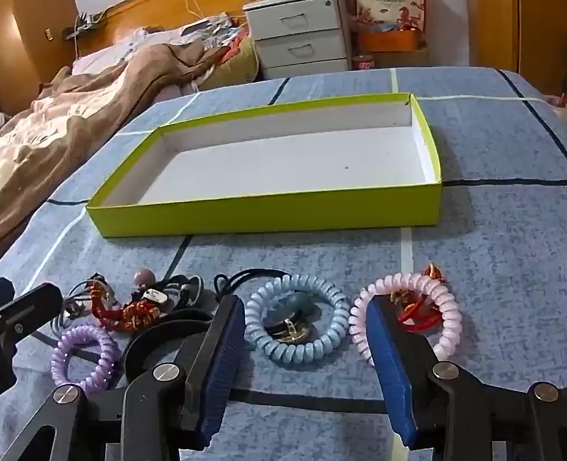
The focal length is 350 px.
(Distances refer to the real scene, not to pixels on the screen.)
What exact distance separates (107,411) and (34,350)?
19.0 cm

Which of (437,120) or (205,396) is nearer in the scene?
(205,396)

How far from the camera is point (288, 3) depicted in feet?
3.856

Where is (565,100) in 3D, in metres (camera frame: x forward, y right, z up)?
(0.773, 0.885, 0.404)

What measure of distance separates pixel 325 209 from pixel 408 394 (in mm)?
153

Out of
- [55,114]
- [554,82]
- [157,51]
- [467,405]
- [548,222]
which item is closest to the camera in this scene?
[467,405]

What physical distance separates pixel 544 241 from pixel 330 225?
14.1 centimetres

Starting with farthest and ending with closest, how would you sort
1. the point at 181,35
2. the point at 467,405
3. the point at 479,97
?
the point at 181,35
the point at 479,97
the point at 467,405

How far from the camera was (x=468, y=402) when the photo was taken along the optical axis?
62 mm

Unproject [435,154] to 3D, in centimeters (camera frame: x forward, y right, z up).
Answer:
(21.0, 9.9, 4.9)

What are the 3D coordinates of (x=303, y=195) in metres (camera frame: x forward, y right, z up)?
(0.208, 0.012, 0.021)

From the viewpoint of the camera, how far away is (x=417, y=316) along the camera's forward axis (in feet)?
0.522

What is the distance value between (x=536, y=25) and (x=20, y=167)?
144.8cm

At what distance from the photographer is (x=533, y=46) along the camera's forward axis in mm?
743

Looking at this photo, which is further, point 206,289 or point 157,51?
point 157,51

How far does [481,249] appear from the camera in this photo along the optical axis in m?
0.182

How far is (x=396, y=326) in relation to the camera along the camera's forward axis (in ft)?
0.310

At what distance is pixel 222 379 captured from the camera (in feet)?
0.282

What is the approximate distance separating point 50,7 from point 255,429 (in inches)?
106.39

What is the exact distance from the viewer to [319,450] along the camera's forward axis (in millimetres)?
125

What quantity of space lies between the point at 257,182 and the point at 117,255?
13.1 cm

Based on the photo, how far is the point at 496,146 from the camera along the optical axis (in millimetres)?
252

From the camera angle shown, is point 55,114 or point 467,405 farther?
point 55,114
